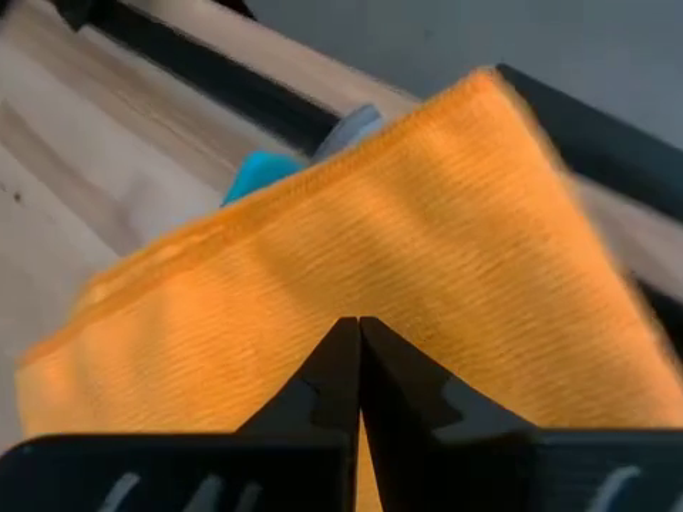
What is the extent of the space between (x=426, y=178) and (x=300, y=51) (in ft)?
0.35

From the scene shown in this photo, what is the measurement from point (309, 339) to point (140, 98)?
0.18 meters

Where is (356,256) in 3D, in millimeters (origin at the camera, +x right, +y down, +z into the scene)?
(4, 0, 146)

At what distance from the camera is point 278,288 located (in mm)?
155

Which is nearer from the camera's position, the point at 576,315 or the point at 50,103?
the point at 576,315

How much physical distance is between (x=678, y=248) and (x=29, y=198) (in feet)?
1.05

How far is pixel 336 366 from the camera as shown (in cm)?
7.8

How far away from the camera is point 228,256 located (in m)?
0.16

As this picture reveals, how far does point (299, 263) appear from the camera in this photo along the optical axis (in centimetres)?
15.3

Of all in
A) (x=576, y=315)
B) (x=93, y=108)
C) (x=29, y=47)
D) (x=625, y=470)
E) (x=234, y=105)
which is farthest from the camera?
(x=29, y=47)

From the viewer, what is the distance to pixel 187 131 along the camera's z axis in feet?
0.77

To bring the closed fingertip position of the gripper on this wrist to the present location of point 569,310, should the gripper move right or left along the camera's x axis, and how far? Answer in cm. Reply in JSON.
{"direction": "right", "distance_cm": 5.6}

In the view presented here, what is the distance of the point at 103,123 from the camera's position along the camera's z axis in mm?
256

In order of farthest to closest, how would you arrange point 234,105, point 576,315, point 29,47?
point 29,47, point 234,105, point 576,315

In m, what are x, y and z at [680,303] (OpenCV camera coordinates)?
(0.112, 0.016, 0.158)

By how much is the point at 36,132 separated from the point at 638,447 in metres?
0.33

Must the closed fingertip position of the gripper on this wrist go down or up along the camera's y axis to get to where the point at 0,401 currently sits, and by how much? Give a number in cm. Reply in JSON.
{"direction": "down", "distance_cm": 6.2}

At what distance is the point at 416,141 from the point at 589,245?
0.186ft

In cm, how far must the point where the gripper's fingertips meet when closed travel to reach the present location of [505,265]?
5.0

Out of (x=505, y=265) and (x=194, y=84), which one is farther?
(x=194, y=84)

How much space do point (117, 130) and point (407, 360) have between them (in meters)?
0.24

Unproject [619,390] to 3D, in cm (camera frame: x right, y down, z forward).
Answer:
(7.2, 3.5, 12.3)

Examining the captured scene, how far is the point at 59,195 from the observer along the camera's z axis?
0.843 feet

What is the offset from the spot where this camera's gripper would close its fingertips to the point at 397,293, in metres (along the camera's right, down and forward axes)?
(0.012, -0.007, 0.033)

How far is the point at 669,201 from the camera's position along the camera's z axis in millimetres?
164

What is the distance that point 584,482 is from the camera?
3.6cm
